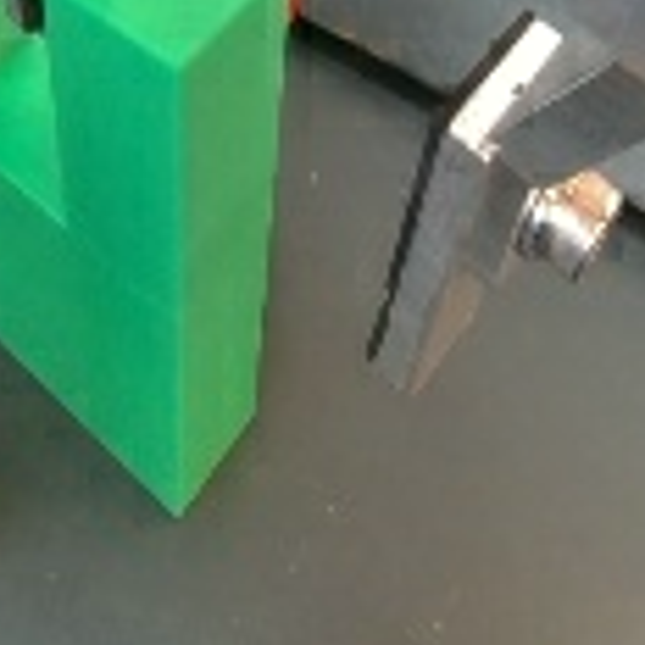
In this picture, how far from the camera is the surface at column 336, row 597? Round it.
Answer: about 0.20 meters
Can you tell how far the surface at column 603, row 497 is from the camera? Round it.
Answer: about 0.22 meters
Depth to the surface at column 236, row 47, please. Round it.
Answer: about 0.14 meters
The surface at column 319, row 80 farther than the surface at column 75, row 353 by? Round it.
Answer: about 0.09 meters
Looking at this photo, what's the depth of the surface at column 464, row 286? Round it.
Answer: about 0.13 meters
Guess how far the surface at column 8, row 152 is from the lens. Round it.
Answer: about 0.18 meters
